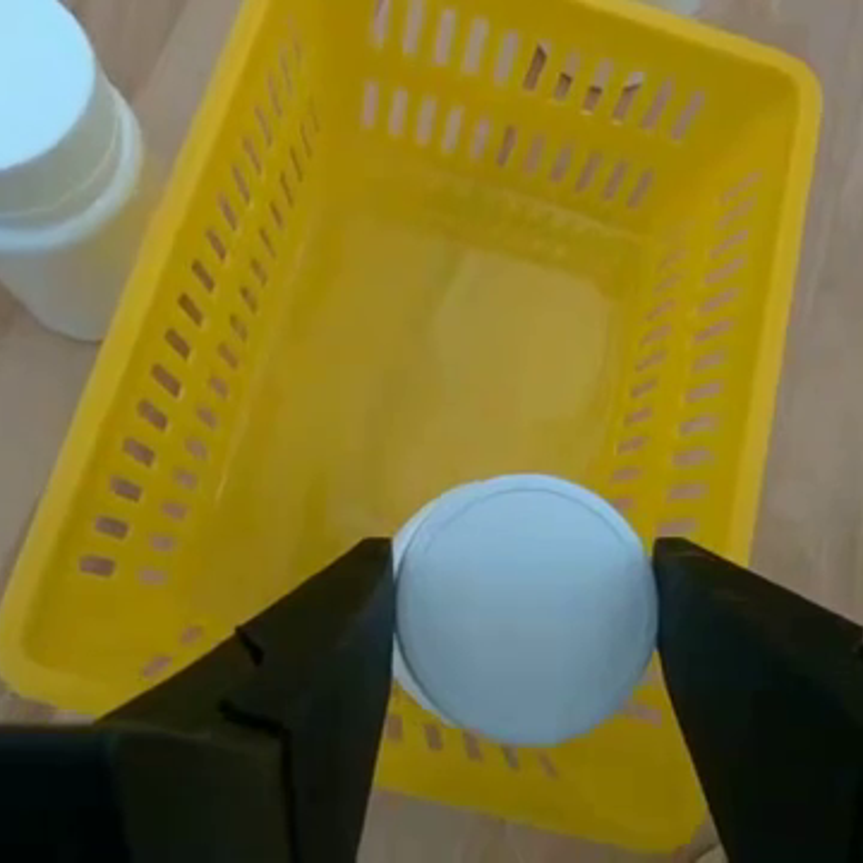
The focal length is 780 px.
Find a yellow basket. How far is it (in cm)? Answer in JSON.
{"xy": [226, 408], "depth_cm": 17.4}
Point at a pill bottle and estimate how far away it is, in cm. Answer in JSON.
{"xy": [523, 605], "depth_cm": 10.4}
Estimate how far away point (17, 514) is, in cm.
17.5
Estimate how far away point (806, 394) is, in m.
0.207
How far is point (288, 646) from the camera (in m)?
0.072
